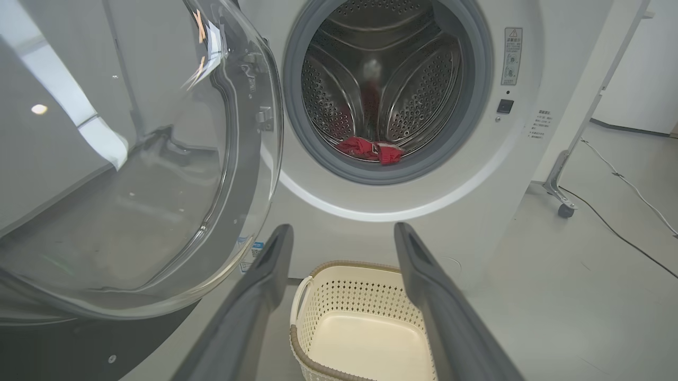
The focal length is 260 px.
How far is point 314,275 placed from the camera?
1.570ft

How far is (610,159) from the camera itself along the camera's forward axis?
5.547ft

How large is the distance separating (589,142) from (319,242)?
8.244ft

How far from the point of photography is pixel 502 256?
0.792 meters

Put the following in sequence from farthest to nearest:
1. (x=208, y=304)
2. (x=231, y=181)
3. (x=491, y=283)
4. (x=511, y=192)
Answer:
(x=491, y=283)
(x=208, y=304)
(x=511, y=192)
(x=231, y=181)

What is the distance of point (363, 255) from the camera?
0.559 m

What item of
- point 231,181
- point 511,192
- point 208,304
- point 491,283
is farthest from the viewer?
point 491,283

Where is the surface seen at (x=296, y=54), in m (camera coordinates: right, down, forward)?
(-0.065, -0.224, 0.376)

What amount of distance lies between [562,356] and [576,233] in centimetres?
61.7

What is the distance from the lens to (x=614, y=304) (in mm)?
667

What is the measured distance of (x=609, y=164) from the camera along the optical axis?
159.0cm

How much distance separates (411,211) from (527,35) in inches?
12.64

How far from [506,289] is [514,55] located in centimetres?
57.7

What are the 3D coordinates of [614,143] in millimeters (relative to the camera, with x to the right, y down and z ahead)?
(2264, -522, 2026)

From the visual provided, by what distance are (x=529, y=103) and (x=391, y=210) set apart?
283 mm

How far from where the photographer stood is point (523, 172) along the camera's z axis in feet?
1.454

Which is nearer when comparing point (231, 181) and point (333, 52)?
point (231, 181)

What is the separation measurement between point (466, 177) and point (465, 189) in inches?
0.88

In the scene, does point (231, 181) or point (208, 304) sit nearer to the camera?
point (231, 181)

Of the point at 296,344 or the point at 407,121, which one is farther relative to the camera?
the point at 407,121

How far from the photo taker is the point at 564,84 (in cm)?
36.4

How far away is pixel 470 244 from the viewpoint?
1.767 ft

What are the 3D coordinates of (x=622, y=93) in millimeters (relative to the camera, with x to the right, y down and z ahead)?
(2603, -1041, 2231)
